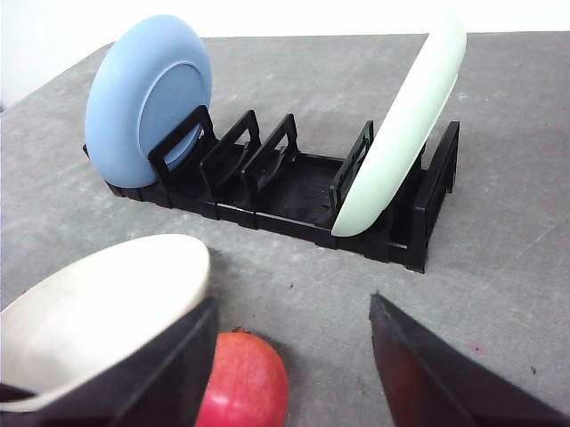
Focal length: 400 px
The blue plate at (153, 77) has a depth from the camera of 392 mm.
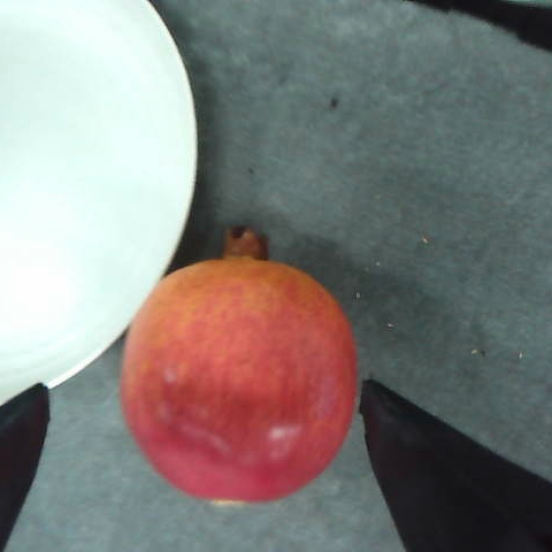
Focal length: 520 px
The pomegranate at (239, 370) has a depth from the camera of 137 mm.
